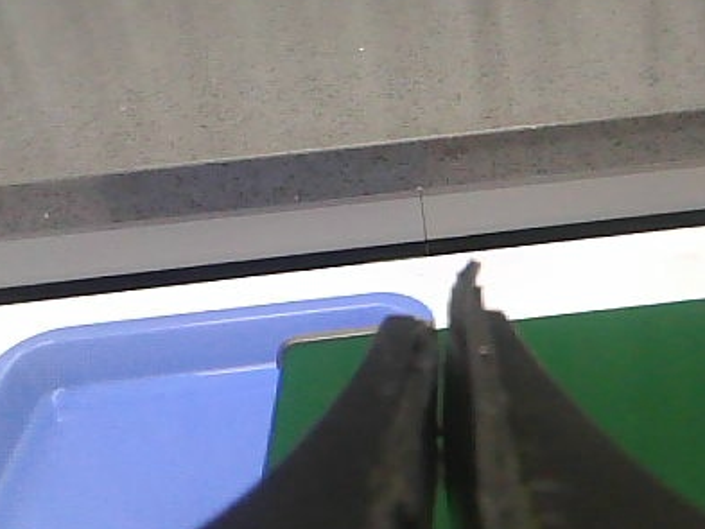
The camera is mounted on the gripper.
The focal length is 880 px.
farther object (the point at (670, 397) | the point at (418, 508)): The point at (670, 397).
shallower of the point at (110, 235) and the point at (533, 495): The point at (533, 495).
depth at the point at (420, 323): 4.4 inches.
which farther the point at (668, 442) vs the point at (147, 442): The point at (147, 442).
3D dist the point at (147, 442) to the point at (420, 323): 17.2 inches.
